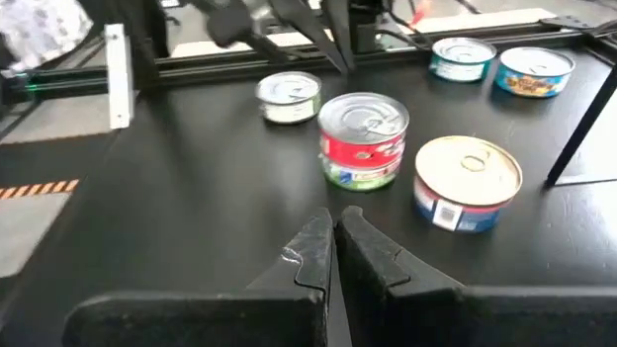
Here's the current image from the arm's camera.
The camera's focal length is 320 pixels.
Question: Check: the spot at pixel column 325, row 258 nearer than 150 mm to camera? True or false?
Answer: true

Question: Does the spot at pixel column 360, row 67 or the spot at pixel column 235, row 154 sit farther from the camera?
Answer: the spot at pixel column 360, row 67

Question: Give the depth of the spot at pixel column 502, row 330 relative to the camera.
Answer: 36 mm

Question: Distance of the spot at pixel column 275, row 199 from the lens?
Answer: 330 mm

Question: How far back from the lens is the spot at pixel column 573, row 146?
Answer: 279 mm

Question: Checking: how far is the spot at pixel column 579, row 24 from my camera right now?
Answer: 530 mm

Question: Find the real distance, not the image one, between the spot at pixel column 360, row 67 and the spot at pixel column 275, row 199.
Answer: 305 mm

